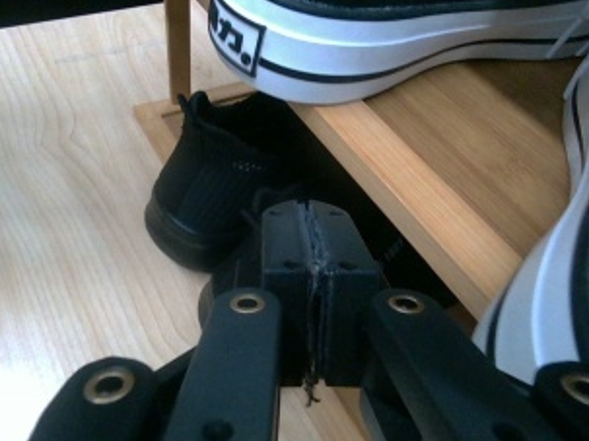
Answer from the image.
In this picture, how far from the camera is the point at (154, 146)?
In camera coordinates, the point at (154, 146) has a depth of 372 millimetres.
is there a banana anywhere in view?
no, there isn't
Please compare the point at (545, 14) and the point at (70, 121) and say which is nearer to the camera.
Measured from the camera, the closer of the point at (545, 14) and the point at (70, 121) is the point at (545, 14).
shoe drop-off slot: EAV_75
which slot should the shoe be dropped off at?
it should go to slot EAV_75.
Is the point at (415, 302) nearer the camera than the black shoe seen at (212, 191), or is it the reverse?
The nearer to the camera, of the point at (415, 302) and the black shoe seen at (212, 191), is the point at (415, 302).
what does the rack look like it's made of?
it looks like it's made of light brown wood.
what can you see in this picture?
there are black shoes, sneakers with white soles, a wooden rack, a pale wood-look surface and a black gripper.
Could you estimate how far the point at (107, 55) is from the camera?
Relative to the camera, the point at (107, 55) sits at a depth of 447 millimetres.
